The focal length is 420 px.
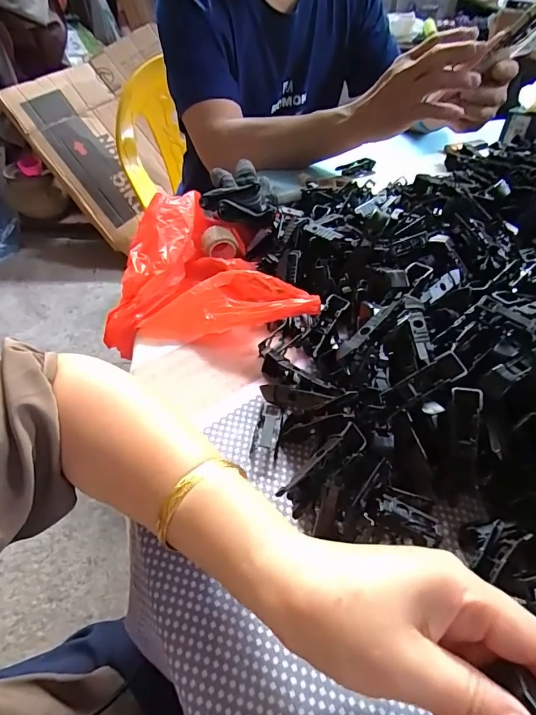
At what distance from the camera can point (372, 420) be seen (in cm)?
27.6

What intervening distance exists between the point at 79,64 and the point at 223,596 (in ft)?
8.779

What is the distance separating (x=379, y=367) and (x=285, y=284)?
135 millimetres

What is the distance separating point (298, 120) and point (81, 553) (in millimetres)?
1039

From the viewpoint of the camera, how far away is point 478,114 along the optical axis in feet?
1.916

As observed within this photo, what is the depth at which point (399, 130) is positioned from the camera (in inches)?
22.05

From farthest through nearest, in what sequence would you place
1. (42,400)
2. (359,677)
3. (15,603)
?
(15,603)
(42,400)
(359,677)

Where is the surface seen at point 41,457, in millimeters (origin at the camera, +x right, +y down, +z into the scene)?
(-132, 58, 248)

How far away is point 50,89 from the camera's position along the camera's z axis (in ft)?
6.074

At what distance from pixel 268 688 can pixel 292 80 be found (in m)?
0.982

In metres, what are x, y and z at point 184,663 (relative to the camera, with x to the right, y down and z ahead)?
(-0.043, 0.157, 0.218)

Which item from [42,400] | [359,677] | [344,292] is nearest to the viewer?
[359,677]

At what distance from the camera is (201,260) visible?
44.1cm

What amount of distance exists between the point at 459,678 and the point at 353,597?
0.045 metres

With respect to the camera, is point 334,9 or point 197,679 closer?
point 197,679

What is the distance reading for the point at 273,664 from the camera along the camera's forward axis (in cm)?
21.9

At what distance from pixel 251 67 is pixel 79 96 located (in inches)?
59.40

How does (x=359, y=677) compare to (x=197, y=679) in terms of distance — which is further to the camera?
(x=197, y=679)

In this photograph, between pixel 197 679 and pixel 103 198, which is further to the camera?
pixel 103 198

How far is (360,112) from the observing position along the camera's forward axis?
58.1cm

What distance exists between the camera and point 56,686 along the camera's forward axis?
37.7cm

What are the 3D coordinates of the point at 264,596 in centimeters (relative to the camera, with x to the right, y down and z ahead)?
(-0.1, 9.8, 17.4)

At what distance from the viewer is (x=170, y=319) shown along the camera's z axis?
1.239 feet
